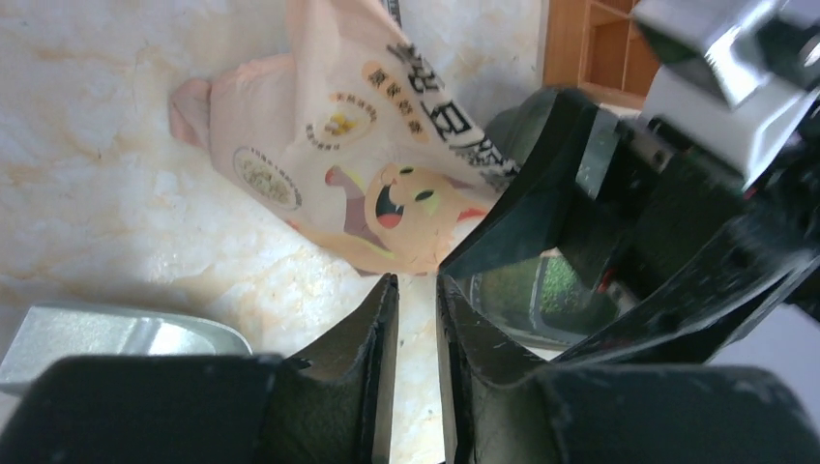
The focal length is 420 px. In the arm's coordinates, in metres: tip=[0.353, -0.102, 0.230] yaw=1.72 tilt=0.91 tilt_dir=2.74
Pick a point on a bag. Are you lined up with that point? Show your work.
Bag: pixel (332, 126)
Spot straight below the gripper: (264, 226)
Error right in the picture ≈ 0.004 m
Error up in the picture ≈ 0.064 m
Picture right, in the arm's axes = (cos(yaw), sin(yaw)) = (cos(1.72), sin(1.72)) = (-0.149, 0.989)
Picture up, in the arm's axes = (-sin(yaw), cos(yaw)) = (-0.989, -0.149)
Move = error right × picture right + error up × picture up = 0.004 × (-0.149, 0.989) + 0.064 × (-0.989, -0.149) = (-0.064, -0.006) m
Goal = tip + move = (0.353, -0.102) + (-0.064, -0.006) = (0.289, -0.108) m
Length of the move = √((-0.064)² + (-0.006)²) = 0.064 m
Lined up (within 0.02 m)? 0.064 ≥ 0.02, so no
